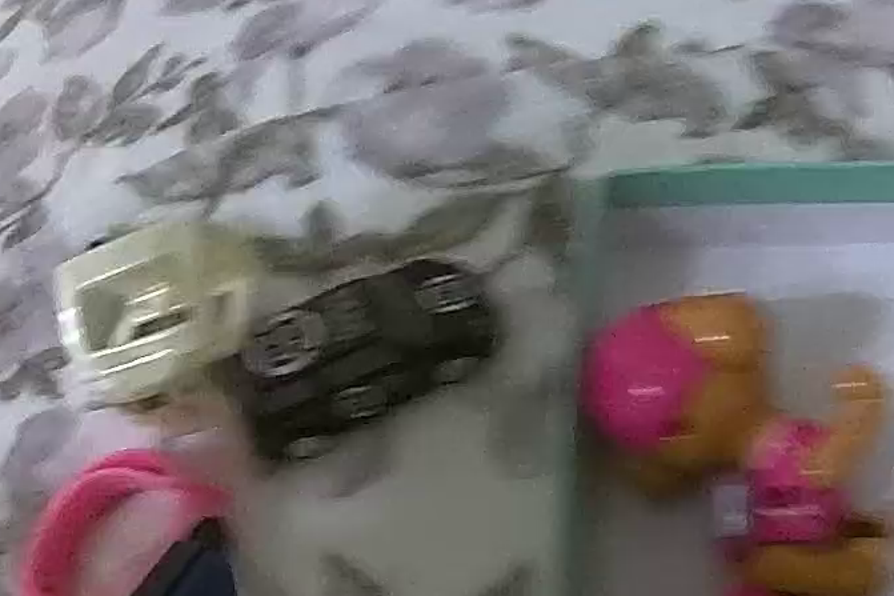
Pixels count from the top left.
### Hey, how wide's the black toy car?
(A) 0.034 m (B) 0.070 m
(A)

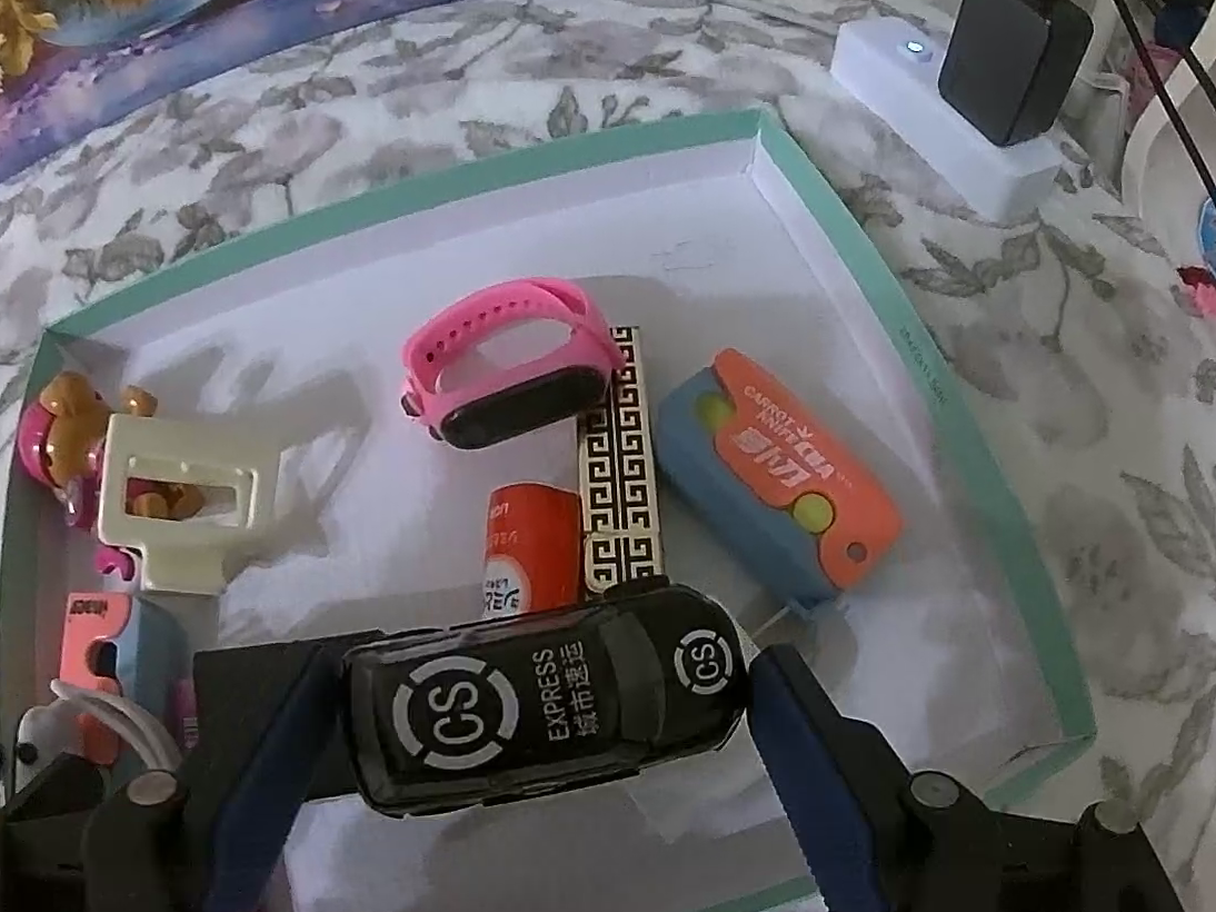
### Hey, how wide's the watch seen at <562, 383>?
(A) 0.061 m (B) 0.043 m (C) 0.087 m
(A)

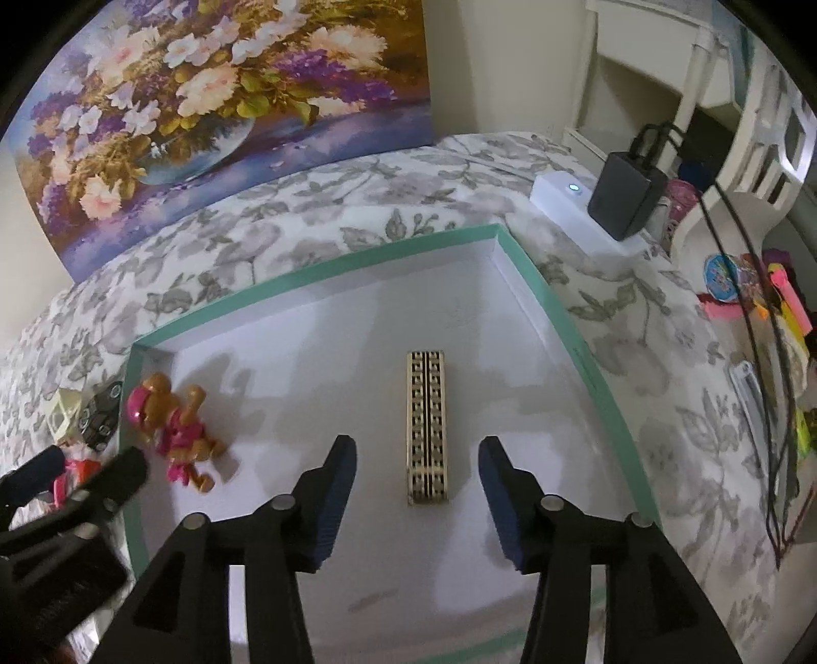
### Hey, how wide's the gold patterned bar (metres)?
0.019 m.

